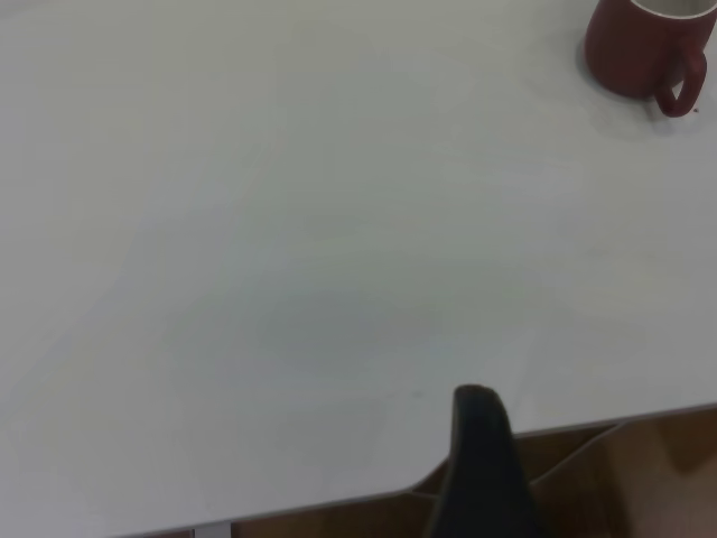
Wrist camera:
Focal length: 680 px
More than 740 mm between the camera and pixel column 235, row 226? -> No.
More than 890 mm between the camera and pixel column 399, row 413? -> No.
More than 400 mm between the camera and pixel column 394, row 24? -> Yes.
More than 200 mm between the camera and pixel column 117, row 512? -> Yes.
More than 710 mm between the camera and pixel column 42, row 433? -> No.
More than 1700 mm between the camera and pixel column 678, row 515? -> No.
